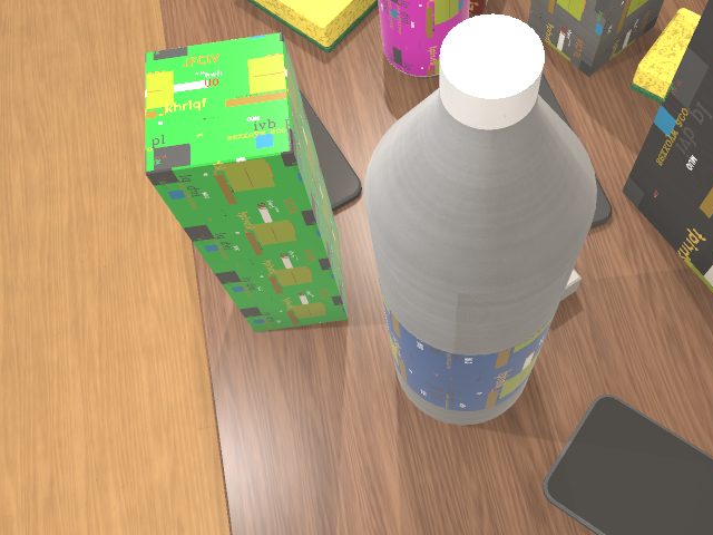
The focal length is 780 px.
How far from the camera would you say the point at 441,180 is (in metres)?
0.256

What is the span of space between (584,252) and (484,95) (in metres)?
0.335

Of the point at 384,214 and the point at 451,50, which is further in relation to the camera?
the point at 384,214

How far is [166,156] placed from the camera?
0.334m

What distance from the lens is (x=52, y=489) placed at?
1230 mm

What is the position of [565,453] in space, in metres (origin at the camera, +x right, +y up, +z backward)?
(0.127, -0.113, -0.472)

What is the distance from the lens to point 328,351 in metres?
0.520

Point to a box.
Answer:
(245, 177)

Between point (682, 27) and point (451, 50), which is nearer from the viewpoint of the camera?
point (451, 50)

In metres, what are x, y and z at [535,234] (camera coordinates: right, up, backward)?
(0.061, 0.011, -0.267)

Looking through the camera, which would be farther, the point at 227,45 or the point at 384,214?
the point at 227,45

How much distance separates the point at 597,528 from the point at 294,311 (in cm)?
22.5

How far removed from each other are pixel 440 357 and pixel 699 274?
24.3 centimetres

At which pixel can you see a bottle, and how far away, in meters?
(477,223), 0.260 meters

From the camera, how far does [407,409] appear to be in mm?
500

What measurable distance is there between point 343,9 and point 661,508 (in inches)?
16.20

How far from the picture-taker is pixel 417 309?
31.8 centimetres

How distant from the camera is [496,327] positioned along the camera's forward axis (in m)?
0.315

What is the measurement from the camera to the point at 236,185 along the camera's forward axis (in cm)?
34.9
